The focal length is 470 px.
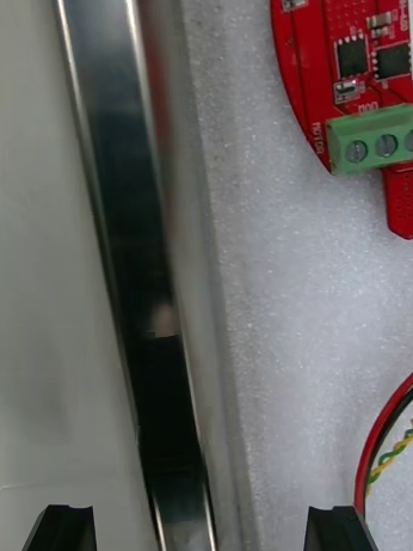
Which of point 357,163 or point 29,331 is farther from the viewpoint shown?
point 29,331

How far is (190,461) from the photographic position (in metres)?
0.08

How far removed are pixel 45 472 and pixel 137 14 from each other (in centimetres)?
10.9

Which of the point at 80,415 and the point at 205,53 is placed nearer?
the point at 205,53

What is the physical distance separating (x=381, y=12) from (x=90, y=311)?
0.273 ft

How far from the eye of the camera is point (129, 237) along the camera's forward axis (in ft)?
0.24

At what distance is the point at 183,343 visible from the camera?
0.254ft

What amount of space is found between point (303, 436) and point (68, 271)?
6.9 cm

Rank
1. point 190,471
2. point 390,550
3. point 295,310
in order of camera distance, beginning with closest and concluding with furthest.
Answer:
point 190,471 → point 295,310 → point 390,550

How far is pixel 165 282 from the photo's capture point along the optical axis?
2.92 inches

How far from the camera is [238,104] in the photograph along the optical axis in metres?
0.09

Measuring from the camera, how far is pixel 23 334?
11.0 cm

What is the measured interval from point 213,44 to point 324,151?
2.9 centimetres

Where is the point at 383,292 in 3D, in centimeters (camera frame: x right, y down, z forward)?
(3.9, 0.4, 10.5)

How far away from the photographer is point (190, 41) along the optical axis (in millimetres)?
89

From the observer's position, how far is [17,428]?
0.12m

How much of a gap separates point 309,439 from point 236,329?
0.04 m

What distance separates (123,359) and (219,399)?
0.119 feet

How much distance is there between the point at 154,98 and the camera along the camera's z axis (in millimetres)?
68

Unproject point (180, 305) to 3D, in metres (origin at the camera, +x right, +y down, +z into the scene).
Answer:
(-0.004, 0.005, 0.076)

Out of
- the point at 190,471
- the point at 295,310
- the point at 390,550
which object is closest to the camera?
the point at 190,471

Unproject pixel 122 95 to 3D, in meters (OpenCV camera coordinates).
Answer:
(-0.012, -0.025, 0.067)

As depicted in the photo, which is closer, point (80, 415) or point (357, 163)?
point (357, 163)
